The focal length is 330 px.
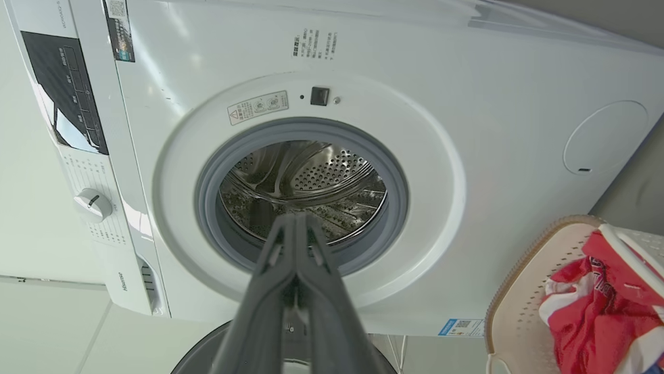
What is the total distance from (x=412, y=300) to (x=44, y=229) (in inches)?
56.12

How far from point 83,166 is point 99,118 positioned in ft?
0.316

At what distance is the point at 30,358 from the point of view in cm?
110.6

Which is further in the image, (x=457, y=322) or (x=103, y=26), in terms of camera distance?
(x=457, y=322)

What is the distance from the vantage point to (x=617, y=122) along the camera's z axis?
47.9 centimetres

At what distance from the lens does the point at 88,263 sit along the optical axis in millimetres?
1309

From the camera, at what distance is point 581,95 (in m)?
0.450

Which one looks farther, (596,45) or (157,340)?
(157,340)

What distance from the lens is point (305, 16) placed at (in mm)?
360

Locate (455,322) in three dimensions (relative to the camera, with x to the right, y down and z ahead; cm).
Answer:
(26.1, 29.0, 73.2)

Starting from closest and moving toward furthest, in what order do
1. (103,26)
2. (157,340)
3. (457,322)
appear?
(103,26) < (457,322) < (157,340)

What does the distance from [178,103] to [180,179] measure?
126 millimetres

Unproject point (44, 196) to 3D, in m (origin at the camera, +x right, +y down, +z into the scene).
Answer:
(-1.075, 0.031, 1.114)

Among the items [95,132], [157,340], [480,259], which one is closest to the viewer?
[95,132]

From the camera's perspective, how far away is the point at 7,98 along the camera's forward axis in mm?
906

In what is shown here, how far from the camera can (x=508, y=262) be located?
62.3 cm

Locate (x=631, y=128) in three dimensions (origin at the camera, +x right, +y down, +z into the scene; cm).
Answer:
(39.9, -7.8, 48.7)

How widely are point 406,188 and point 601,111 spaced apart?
259 millimetres

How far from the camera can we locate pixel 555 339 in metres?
0.561

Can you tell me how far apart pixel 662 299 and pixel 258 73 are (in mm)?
524

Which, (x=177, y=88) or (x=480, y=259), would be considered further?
(x=480, y=259)

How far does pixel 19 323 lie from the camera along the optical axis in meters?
1.203

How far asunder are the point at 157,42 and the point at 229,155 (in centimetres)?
16.4
